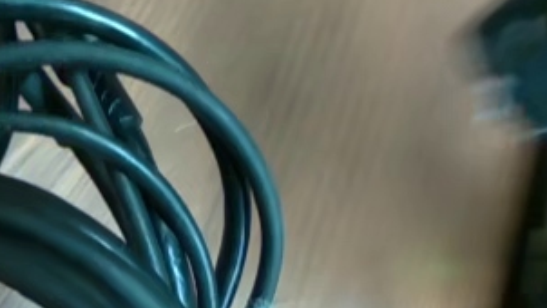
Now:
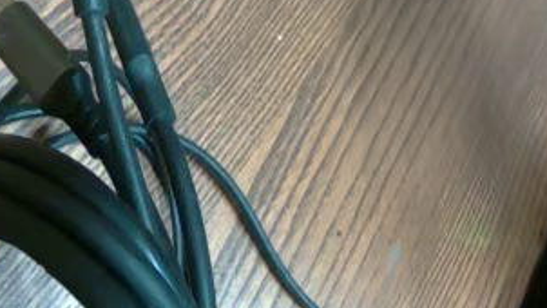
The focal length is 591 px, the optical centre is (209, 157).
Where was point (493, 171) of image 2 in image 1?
[434, 204]
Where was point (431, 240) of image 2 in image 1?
[383, 285]
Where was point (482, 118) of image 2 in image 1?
[412, 156]
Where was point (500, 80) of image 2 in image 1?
[423, 116]
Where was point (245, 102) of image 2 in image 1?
hidden
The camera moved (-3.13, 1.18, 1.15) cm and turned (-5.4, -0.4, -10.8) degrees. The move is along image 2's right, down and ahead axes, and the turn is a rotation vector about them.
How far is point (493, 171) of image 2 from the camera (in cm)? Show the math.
Same point in image 1: (434, 204)
Lens distortion: small
With the camera's turn undone = (434, 204) rotated by (5.4, 0.4, 10.8) degrees = (430, 190)
Disparity in x = 430 - 493 = -63 px
Pixels from centre = 430 - 209 = 221 px
Depth = (focal length * move right - pixels from centre * move ahead) / disparity = (591 * (-3.13) - 221 * 1.15) / (-63) = (-1849.83 - 254.15) / (-63) = -2103.98 / (-63) = 33.4 cm
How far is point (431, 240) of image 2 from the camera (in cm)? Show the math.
Same point in image 1: (383, 285)
Lens distortion: small
With the camera's turn undone = (383, 285) rotated by (5.4, 0.4, 10.8) degrees = (363, 258)
Disparity in x = 363 - 431 = -68 px
Pixels from centre = 363 - 209 = 154 px
Depth = (focal length * move right - pixels from centre * move ahead) / disparity = (591 * (-3.13) - 154 * 1.15) / (-68) = (-1849.83 - 177.1) / (-68) = -2026.93 / (-68) = 29.8 cm
